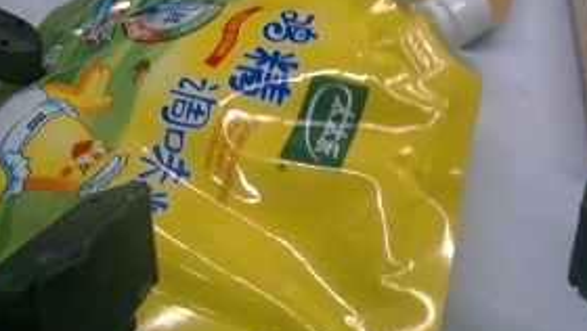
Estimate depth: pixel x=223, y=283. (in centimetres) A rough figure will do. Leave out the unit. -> 13
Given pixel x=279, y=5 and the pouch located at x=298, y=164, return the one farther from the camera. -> pixel x=279, y=5
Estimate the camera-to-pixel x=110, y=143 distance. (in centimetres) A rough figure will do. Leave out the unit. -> 16
